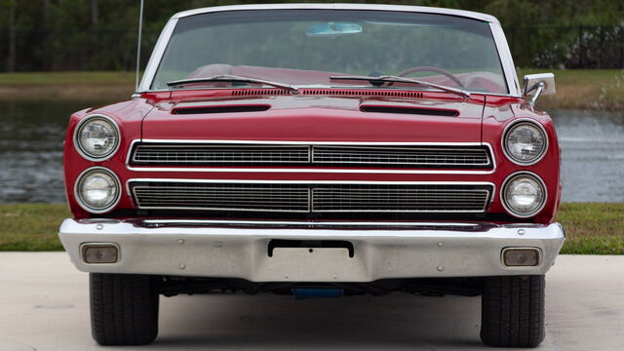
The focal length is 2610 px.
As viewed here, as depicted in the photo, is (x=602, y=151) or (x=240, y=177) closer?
(x=240, y=177)

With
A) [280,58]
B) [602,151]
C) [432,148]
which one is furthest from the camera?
[602,151]

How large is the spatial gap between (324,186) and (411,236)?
0.44 metres

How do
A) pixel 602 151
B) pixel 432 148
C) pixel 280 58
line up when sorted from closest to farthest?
pixel 432 148, pixel 280 58, pixel 602 151

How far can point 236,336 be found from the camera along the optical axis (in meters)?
11.8

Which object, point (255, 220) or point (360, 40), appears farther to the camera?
point (360, 40)

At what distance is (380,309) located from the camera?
13.3 meters

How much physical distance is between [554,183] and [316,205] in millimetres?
938

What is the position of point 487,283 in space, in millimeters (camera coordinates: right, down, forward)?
(729, 446, 10820)

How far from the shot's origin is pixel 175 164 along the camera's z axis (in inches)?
403

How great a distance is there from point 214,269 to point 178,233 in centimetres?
23

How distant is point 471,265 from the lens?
10055mm

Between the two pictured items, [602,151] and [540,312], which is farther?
[602,151]

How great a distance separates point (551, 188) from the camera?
33.5 ft

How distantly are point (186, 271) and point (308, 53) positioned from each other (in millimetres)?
2860

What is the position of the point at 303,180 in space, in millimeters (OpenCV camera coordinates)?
(-32, 21, 10102)

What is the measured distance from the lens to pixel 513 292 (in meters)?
10.8

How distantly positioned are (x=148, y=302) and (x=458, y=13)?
2.82 m

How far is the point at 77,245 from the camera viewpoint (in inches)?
401

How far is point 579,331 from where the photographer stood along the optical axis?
39.7 feet

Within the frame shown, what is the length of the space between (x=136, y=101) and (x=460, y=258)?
2.00m

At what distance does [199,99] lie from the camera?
11211mm

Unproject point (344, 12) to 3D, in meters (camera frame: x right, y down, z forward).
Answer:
(0.16, -0.82, 13.16)
